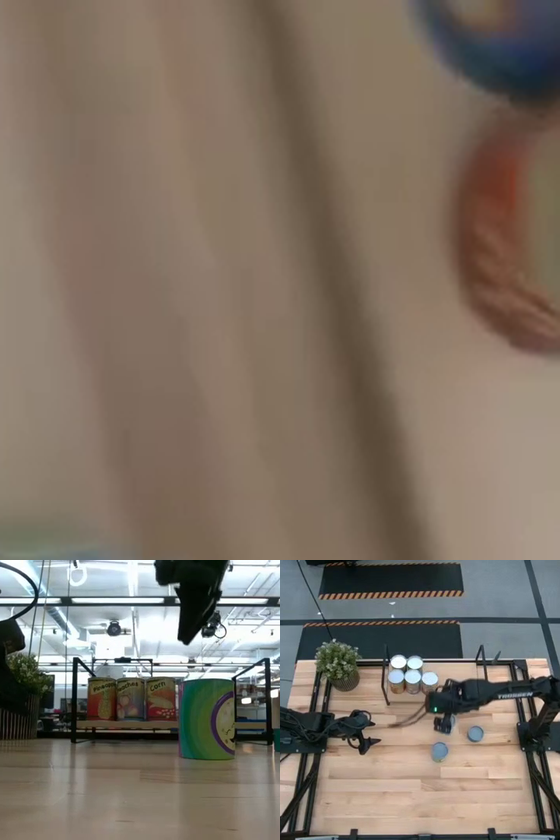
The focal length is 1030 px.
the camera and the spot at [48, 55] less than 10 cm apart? no
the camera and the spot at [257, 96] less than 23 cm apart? no
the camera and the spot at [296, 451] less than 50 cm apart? yes
